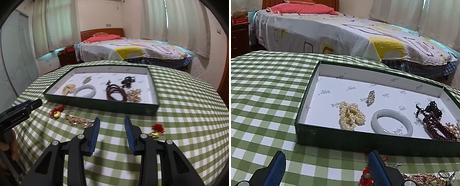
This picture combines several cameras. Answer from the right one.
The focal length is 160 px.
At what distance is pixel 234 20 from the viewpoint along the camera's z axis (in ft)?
4.834

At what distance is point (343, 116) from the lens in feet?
0.709

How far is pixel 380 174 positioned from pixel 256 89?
26.8cm

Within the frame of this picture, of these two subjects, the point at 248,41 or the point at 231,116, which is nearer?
the point at 231,116

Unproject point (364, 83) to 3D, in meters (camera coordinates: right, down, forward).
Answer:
(0.043, -0.021, 0.354)

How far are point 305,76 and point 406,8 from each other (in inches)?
73.66

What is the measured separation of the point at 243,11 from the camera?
5.383 feet

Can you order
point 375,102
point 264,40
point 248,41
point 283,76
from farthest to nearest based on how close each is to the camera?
point 248,41 > point 264,40 > point 283,76 > point 375,102

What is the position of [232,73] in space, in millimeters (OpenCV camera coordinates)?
(-271, -56, 313)

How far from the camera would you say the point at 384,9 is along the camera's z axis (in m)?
1.913

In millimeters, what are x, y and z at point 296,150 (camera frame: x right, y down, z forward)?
(-57, 67, 170)

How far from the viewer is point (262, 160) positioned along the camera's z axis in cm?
14.8

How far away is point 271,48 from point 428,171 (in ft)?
5.005

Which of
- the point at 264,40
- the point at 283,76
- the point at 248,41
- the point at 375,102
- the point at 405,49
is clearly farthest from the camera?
the point at 248,41

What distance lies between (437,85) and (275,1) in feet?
7.894

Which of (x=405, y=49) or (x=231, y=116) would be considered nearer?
(x=231, y=116)

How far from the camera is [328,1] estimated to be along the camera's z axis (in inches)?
98.40

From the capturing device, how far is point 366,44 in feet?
1.836

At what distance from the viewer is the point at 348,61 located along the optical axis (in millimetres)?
456

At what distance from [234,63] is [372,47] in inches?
17.90

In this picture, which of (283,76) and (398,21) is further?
(398,21)

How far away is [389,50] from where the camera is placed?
622 mm

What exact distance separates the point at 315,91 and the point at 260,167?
0.578ft
